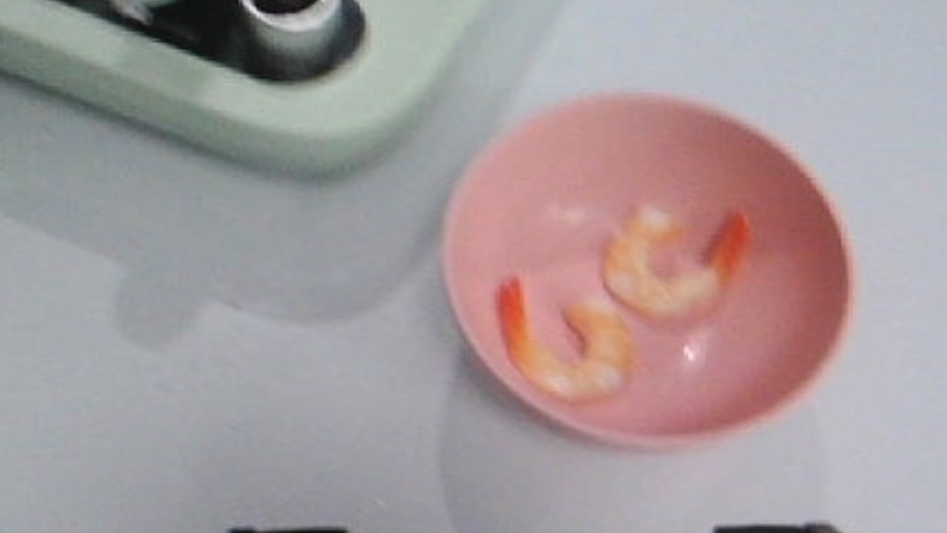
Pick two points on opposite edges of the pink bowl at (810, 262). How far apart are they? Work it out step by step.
Actual size ≈ 12.3 cm
Opposite edges: (589, 97), (703, 438)
Apparent size = sqrt((703 - 589)^2 + (438 - 97)^2) = 360 px
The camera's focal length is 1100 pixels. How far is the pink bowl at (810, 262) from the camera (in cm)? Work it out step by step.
Depth = focal length * actual size / apparent size = 1100 * 12.3 / 360 = 37.6 cm
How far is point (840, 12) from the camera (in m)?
0.493
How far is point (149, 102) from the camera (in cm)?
37.8
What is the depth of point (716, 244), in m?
0.406
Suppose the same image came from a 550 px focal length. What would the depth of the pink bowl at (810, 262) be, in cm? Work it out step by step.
Depth = focal length * actual size / apparent size = 550 * 12.3 / 360 = 18.8 cm
